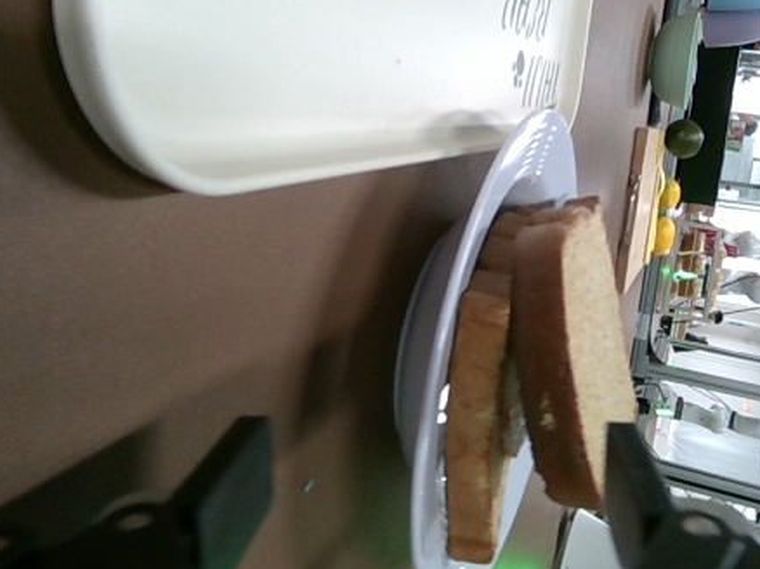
Is the right half of the image free of the part of the plate at (535,181)? Answer: no
Suppose a fan blew on the bread at (566,323) from the side that faces away from the centre of the picture. Which way would it get pushed, right or left? Answer: left
Bucketing x into two bins where bin 0 is the right half, which does the part of the plate at (535,181) fall in, column 0 or column 1? Answer: column 0
